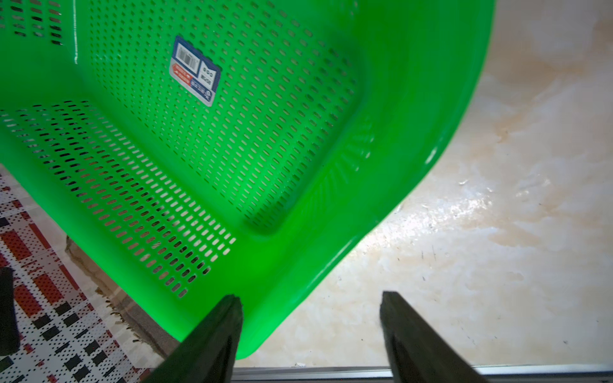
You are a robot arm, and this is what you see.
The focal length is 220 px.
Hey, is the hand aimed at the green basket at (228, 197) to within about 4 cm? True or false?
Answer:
false
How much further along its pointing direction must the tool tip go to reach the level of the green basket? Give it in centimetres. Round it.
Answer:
roughly 13 cm
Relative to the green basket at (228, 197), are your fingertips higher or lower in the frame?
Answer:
lower
